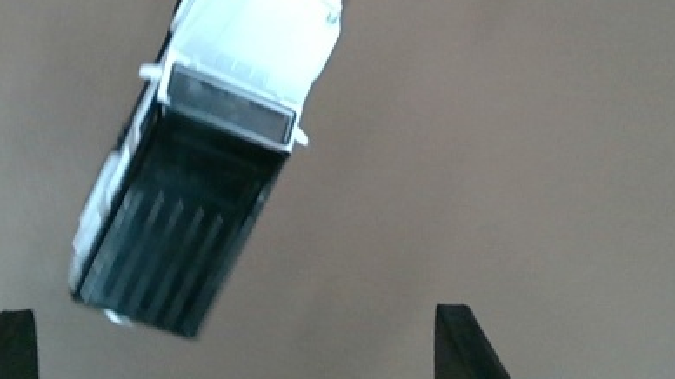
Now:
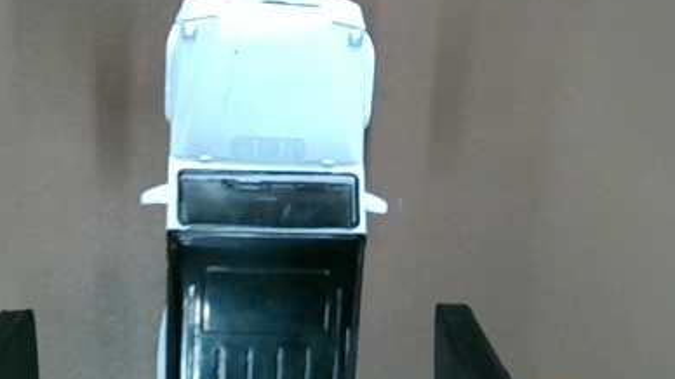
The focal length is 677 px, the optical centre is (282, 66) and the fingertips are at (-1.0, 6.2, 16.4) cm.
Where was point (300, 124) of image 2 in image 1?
[269, 62]
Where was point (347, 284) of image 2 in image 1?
[263, 180]
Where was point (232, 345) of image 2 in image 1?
[169, 194]
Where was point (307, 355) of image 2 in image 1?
[217, 217]
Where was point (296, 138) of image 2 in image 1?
[264, 71]
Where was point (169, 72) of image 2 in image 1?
out of view
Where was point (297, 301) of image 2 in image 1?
[226, 180]
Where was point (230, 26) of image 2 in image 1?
out of view
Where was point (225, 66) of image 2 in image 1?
[234, 3]
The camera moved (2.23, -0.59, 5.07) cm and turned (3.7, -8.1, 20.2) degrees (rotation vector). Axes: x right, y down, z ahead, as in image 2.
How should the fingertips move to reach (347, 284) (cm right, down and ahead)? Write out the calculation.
Match in image 1: (263, 180)
Lens distortion: small
Without the rotation = (263, 180) rotated by (-3.7, 8.1, -20.2) degrees = (407, 209)
Shift in y = 209 − 284 = -75 px
Pixels from centre = 209 − 66 = 143 px
Depth = (focal length × move down − pixels from centre × move ahead) / shift = (677 × (-0.59) − 143 × 5.07) / (-75) = (-399.43 − 725.01) / (-75) = -1124.44 / (-75) = 15.0 cm
Right of the camera = (x − centre x) × depth / focal length = (347 − 282) × 15.0 / 677 = 1.4 cm
Down from the camera = (y − centre y) × depth / focal length = (284 − 66) × 15.0 / 677 = 4.8 cm
Offset = (right, down, depth) − fingertips = (1.4, 4.8, 15.0) − (-1.0, 6.2, 16.4) = (2.4, -1.4, -1.4) cm
Between the fingers? maybe
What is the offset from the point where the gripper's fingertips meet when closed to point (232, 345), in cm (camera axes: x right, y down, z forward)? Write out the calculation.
Match in image 1: (169, 194)
Lens distortion: small
Without the rotation = (169, 194) rotated by (-3.7, 8.1, -20.2) degrees = (322, 253)
Shift in y = 253 − 345 = -92 px
Pixels from centre = 253 − 66 = 187 px
Depth = (focal length × move down − pixels from centre × move ahead) / shift = (677 × (-0.59) − 187 × 5.07) / (-92) = (-399.43 − 948.09) / (-92) = -1347.52 / (-92) = 14.6 cm
Right of the camera = (x − centre x) × depth / focal length = (232 − 282) × 14.6 / 677 = -1.1 cm
Down from the camera = (y − centre y) × depth / focal length = (345 − 66) × 14.6 / 677 = 6.0 cm
Offset = (right, down, depth) − fingertips = (-1.1, 6.0, 14.6) − (-1.0, 6.2, 16.4) = (-0.1, -0.2, -1.8) cm
Between the fingers? yes
